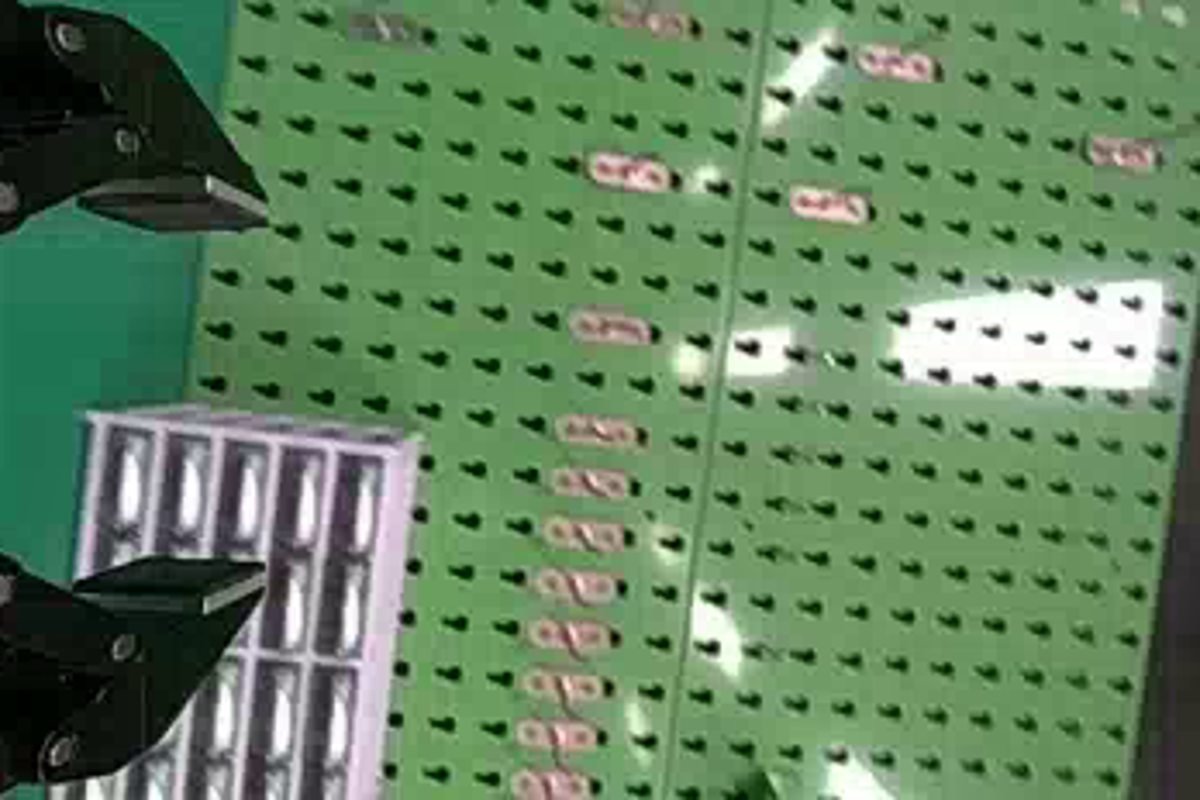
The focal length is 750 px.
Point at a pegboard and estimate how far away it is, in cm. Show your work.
Pixel: (784, 377)
Opposite edges: (194, 386), (1184, 386)
Apparent size = 1184 − 194 = 990 px
Actual size ≈ 98.6 cm
Depth = focal length × actual size ÷ apparent size = 750 × 98.6 ÷ 990 = 74.7 cm
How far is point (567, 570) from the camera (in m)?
0.717
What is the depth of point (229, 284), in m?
0.687
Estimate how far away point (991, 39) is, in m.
0.741
